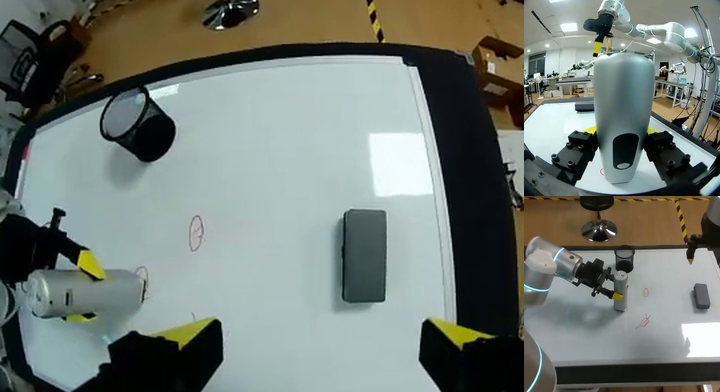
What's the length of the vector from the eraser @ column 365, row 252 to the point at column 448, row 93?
approx 308 mm

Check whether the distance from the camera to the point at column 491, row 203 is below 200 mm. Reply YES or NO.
NO.

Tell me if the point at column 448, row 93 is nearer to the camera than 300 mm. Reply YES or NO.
NO.

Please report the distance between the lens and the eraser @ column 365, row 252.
301 mm, roughly.

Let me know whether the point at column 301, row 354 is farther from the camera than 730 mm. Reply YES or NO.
NO.

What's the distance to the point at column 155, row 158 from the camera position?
The depth is 426 mm.

